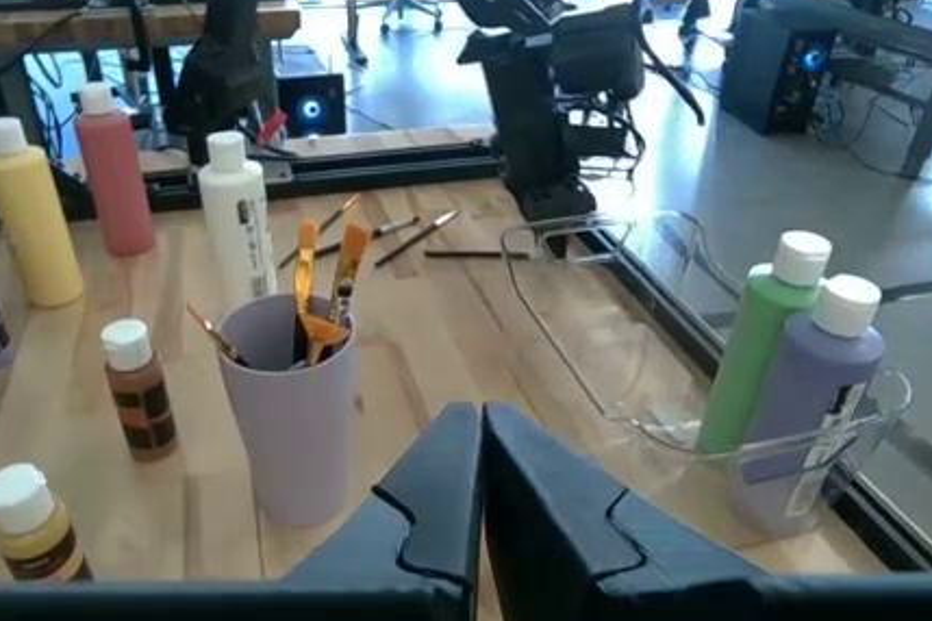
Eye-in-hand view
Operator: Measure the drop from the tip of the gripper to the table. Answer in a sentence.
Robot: I'd estimate 283 millimeters.
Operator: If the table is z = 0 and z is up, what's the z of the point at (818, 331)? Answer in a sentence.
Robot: Its height is 145 millimeters.
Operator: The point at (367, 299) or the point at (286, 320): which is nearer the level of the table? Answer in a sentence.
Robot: It's the point at (367, 299).
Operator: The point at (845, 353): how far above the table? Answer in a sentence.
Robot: Its height is 144 millimeters.
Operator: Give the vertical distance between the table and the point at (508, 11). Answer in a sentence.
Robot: It's 239 millimeters up.
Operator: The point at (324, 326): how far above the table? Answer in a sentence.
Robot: It's 128 millimeters up.
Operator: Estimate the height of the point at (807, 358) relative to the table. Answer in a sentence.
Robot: Its height is 136 millimeters.
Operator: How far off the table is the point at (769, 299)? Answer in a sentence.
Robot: It's 145 millimeters up.
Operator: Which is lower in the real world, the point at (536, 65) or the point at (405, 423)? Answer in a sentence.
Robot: It's the point at (405, 423).
